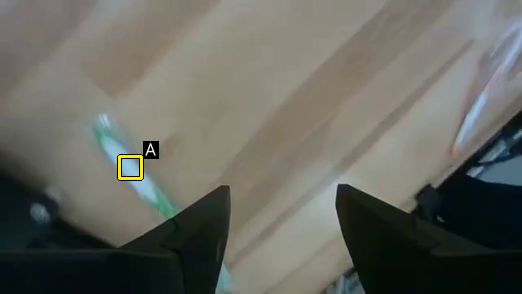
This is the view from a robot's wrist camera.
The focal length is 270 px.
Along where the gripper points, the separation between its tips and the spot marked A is 3.5 in.
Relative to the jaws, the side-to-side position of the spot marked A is 4.4 in to the left.
